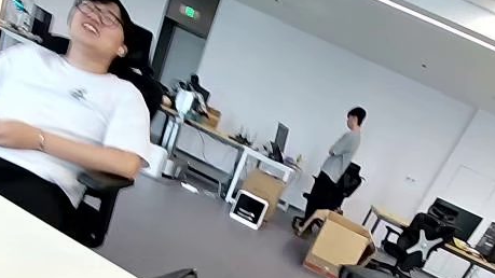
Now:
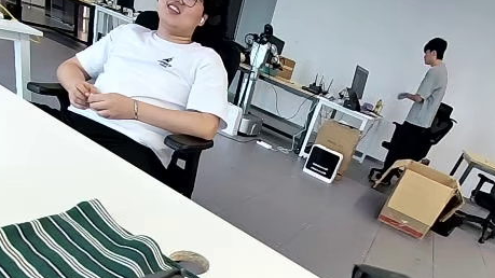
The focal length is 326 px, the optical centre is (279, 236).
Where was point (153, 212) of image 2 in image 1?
[33, 272]
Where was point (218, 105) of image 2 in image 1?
[140, 143]
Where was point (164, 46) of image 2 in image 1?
[76, 75]
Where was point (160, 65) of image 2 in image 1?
[71, 95]
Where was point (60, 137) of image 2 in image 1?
out of view
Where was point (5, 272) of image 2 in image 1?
out of view
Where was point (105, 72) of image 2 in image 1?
out of view
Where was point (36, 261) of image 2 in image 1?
out of view
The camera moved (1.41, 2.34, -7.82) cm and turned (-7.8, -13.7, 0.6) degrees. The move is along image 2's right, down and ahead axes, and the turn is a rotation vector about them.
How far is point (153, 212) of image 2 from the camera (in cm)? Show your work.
In image 1: (33, 272)
Lens distortion: small
With the camera's turn undone = (33, 272) rotated by (7.8, 13.7, -0.6) degrees = (139, 227)
Shift in y = 227 - 212 = 15 px
Pixels from centre = 227 - 236 = -9 px
Depth = (focal length * move down - pixels from centre * move ahead) / shift = (326 * 2.34 - (-9) * (-7.82)) / 15 = (762.84 - 70.38) / 15 = 692.46 / 15 = 46.2 cm
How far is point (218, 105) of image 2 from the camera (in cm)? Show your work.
In image 1: (140, 143)
Lens distortion: small
With the camera's turn undone = (140, 143) rotated by (7.8, 13.7, -0.6) degrees = (220, 102)
Shift in y = 102 - 105 = -3 px, too small to triangulate
Depth by eye ~ 112.2 cm
